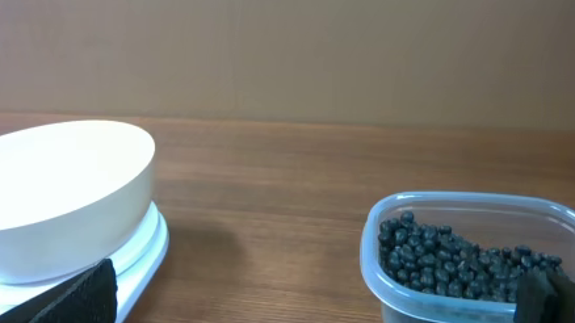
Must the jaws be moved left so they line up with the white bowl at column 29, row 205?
yep

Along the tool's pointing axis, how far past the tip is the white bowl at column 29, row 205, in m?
about 0.236 m

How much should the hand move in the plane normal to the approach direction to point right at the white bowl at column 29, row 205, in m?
left 0.259 m, down 0.140 m

